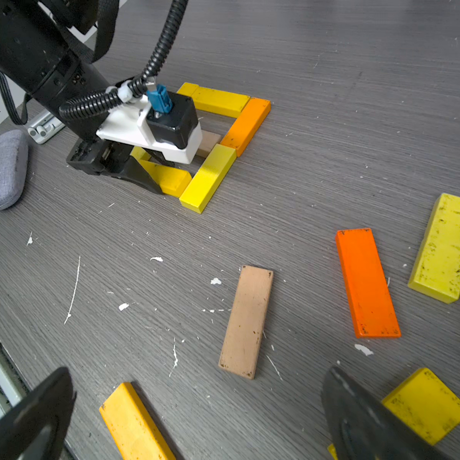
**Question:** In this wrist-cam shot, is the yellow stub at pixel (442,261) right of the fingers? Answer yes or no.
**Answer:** yes

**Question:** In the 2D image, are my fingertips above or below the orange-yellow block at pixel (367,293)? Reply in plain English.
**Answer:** In the 2D image, the fingertips are below the orange-yellow block at pixel (367,293).

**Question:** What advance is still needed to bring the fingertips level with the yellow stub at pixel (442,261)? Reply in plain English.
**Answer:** 11.7 centimetres from the fingertips.

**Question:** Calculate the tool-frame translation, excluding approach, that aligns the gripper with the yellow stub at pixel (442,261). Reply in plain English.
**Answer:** To center the yellow stub at pixel (442,261) on the tool axis, the gripper moves 19.4 centimetres right and 2.6 centimetres down.

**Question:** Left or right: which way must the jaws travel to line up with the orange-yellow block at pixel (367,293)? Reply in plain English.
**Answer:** Right, judging by the image.

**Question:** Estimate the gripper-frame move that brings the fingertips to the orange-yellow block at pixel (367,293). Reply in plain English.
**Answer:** It's 13.6 centimetres right, 5.1 centimetres down and 10.9 centimetres forward in the gripper's frame.

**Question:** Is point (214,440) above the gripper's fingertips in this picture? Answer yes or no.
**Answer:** No.

